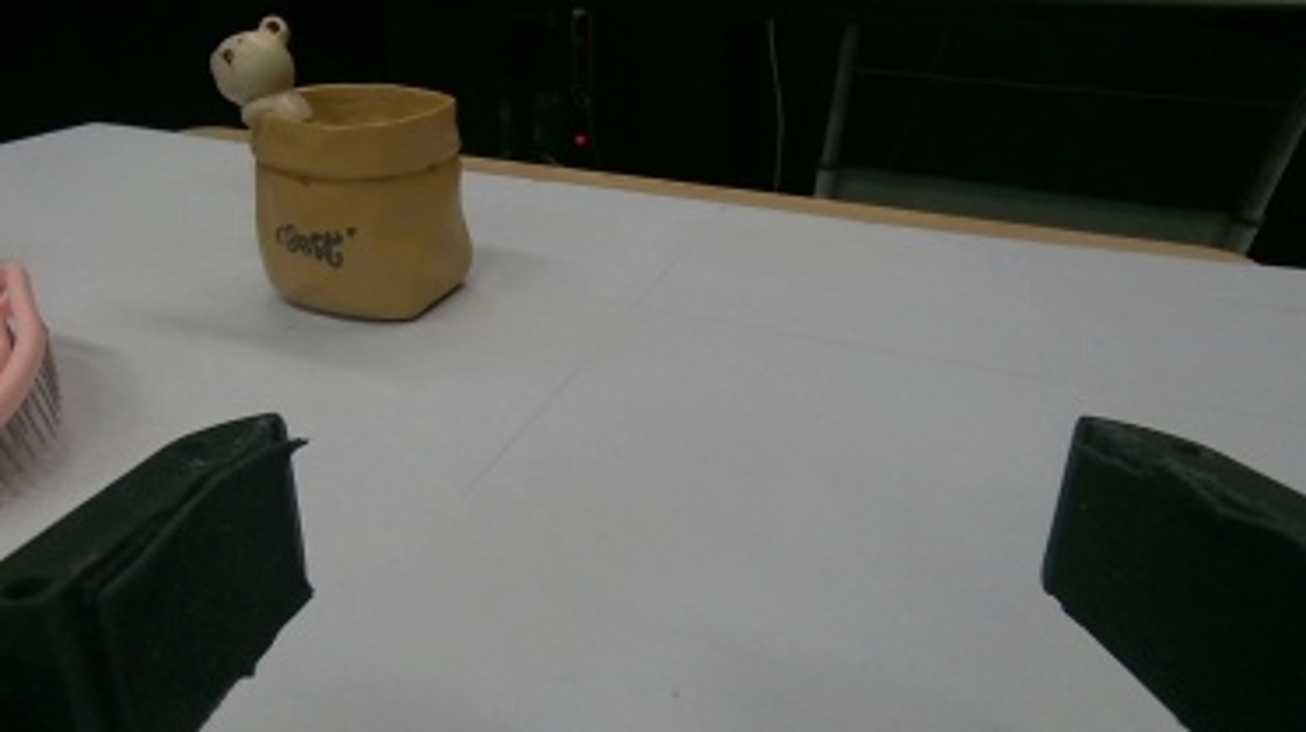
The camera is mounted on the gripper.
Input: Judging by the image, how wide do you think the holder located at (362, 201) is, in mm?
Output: approximately 77 mm
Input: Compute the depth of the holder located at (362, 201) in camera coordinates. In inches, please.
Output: approximately 10.9 in
